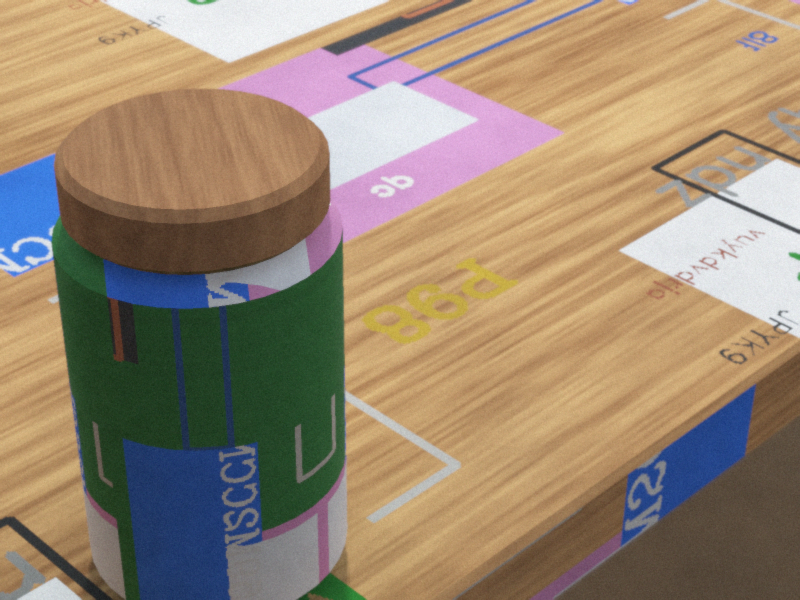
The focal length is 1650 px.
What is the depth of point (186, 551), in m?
0.36
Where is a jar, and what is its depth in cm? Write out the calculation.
Position in the image: (204, 344)
Endpoints: (65, 346), (344, 342)
Size in the image = sqrt((344 - 65)^2 + (346 - 342)^2) = 279 px
Real size: about 6.0 cm
Depth = focal length * real size / size in the image = 1650 * 6.0 / 279 = 35.5 cm
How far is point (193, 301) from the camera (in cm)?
32.5
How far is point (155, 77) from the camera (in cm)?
61.8
